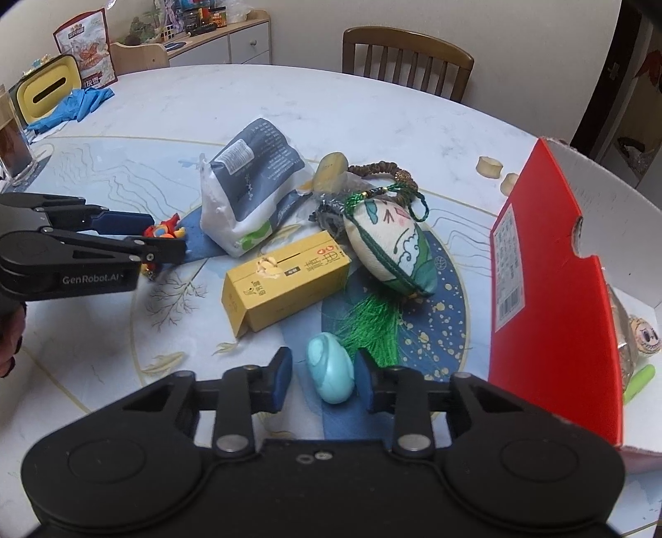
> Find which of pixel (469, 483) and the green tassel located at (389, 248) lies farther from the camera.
the green tassel located at (389, 248)
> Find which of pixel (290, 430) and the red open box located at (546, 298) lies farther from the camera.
pixel (290, 430)
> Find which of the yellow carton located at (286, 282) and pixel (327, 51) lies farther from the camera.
pixel (327, 51)
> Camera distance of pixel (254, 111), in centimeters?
approx. 33.9 cm
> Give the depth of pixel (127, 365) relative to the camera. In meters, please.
approx. 0.158 m
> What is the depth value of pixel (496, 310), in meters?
approx. 0.191 m
